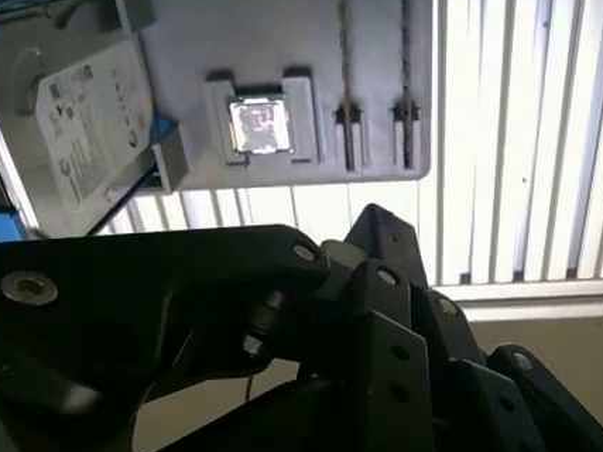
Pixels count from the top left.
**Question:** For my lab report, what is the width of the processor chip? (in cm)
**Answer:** 3.5

